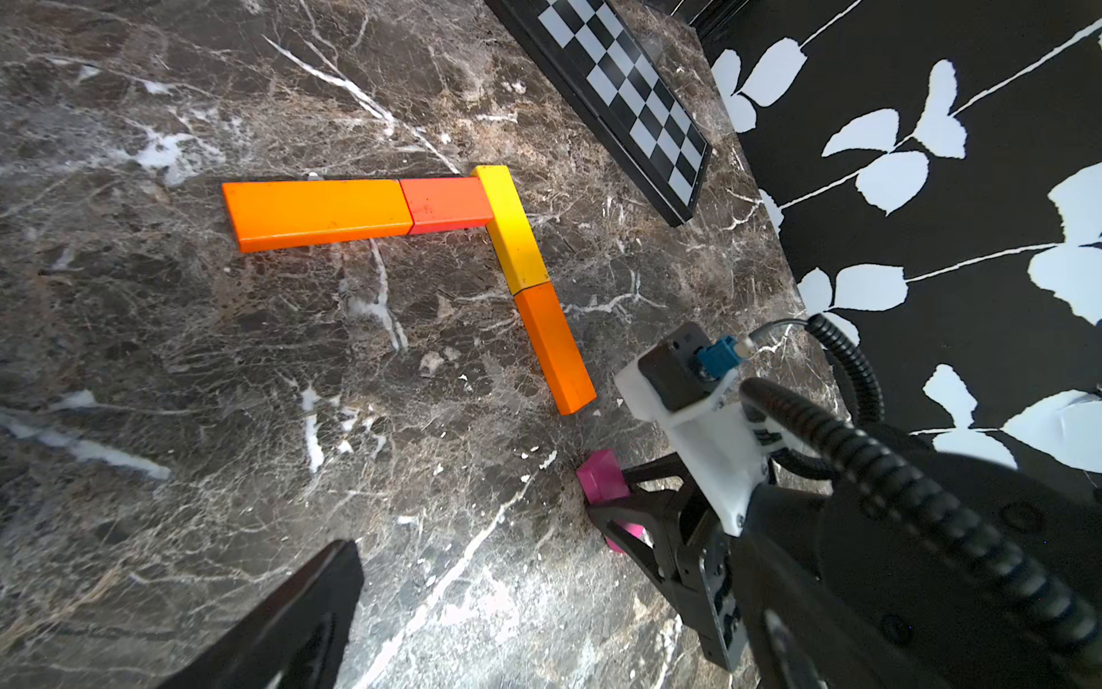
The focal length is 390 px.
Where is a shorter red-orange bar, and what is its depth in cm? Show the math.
Position in the image: (537, 300)
Edge pixels: (531, 287), (580, 409)
Size in the image = sqrt((580 - 531)^2 + (409 - 287)^2) = 131 px
Actual size: about 9.0 cm
Distance = focal length * actual size / size in the image = 390 * 9.0 / 131 = 26.8 cm
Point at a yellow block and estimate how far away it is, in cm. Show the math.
Position in the image: (511, 231)
Edge pixels: (485, 165), (530, 286)
Size in the image = sqrt((530 - 485)^2 + (286 - 165)^2) = 129 px
Actual size: about 9.0 cm
Distance = focal length * actual size / size in the image = 390 * 9.0 / 129 = 27.2 cm
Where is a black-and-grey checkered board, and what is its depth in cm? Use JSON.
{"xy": [575, 30], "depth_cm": 37.7}
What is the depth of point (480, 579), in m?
0.223
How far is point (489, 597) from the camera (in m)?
0.223
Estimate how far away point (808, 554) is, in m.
0.167
